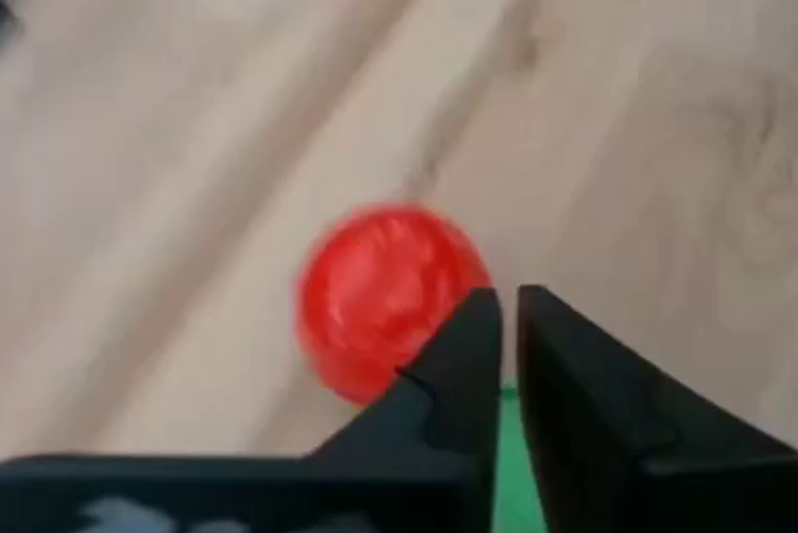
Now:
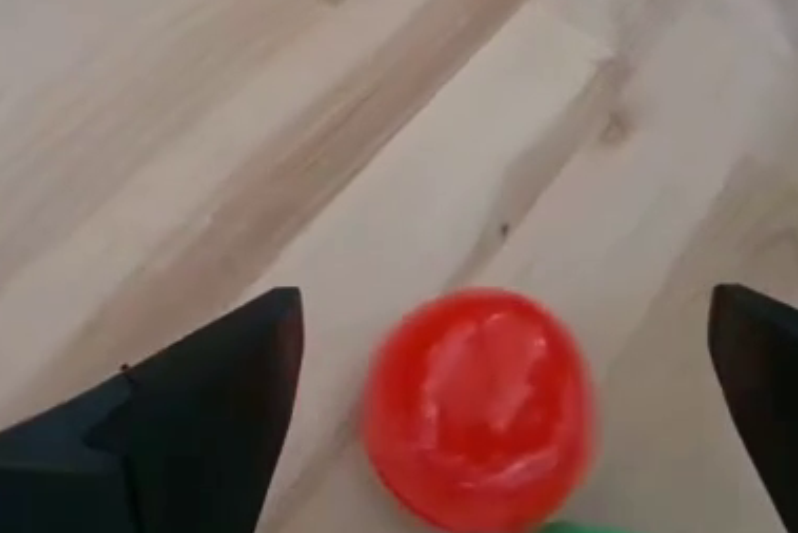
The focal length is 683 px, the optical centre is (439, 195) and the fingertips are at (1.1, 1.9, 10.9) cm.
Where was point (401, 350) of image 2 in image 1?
[318, 273]
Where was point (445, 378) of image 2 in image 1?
[349, 285]
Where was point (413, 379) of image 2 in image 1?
[319, 290]
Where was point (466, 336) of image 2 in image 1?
[367, 249]
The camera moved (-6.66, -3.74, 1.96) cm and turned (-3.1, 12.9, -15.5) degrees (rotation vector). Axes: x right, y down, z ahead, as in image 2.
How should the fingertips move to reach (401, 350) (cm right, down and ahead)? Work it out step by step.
In image 1: (318, 273)
Lens distortion: small
With the camera's turn undone = (318, 273) rotated by (3.1, -12.9, 15.5) degrees = (139, 181)
Parallax in x = 139 - 401 = -262 px
Pixels from centre = 139 - 439 = -300 px
Depth = (focal length × move right - pixels from centre × move ahead) / parallax = (683 × (-6.66) - (-300) × 1.96) / (-262) = (-4548.78 - (-588)) / (-262) = -3960.78 / (-262) = 15.1 cm
Right of the camera = (x - centre x) × depth / focal length = (401 - 439) × 15.1 / 683 = -0.8 cm
Down from the camera = (y - centre y) × depth / focal length = (350 - 195) × 15.1 / 683 = 3.4 cm
From the fingertips = (right, down, depth) - fingertips = (-0.8, 3.4, 15.1) - (1.1, 1.9, 10.9) = (-1.9, 1.5, 4.2) cm
Between the fingers? no
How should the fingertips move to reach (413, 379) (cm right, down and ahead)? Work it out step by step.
In image 1: (319, 290)
Lens distortion: small
With the camera's turn undone = (319, 290) rotated by (3.1, -12.9, 15.5) degrees = (136, 199)
Parallax in x = 136 - 413 = -277 px
Pixels from centre = 136 - 439 = -303 px
Depth = (focal length × move right - pixels from centre × move ahead) / parallax = (683 × (-6.66) - (-303) × 1.96) / (-277) = (-4548.78 - (-593.88)) / (-277) = -3954.9 / (-277) = 14.3 cm
Right of the camera = (x - centre x) × depth / focal length = (413 - 439) × 14.3 / 683 = -0.5 cm
Down from the camera = (y - centre y) × depth / focal length = (379 - 195) × 14.3 / 683 = 3.9 cm
From the fingertips = (right, down, depth) - fingertips = (-0.5, 3.9, 14.3) - (1.1, 1.9, 10.9) = (-1.6, 2.0, 3.4) cm
Between the fingers? no
